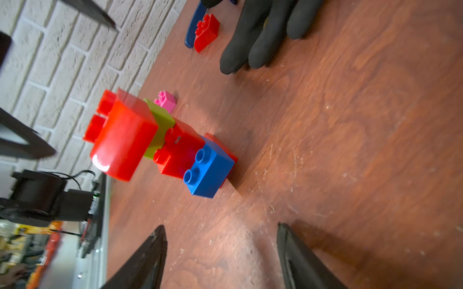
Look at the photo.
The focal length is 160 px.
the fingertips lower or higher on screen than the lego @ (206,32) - lower
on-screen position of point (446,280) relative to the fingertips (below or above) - below
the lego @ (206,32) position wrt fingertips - 2.8 centimeters left / 11.6 centimeters up / 22.6 centimeters forward
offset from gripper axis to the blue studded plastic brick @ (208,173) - 1.1 centimeters left / 2.2 centimeters up
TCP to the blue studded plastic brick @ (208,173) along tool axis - 2.6 centimeters
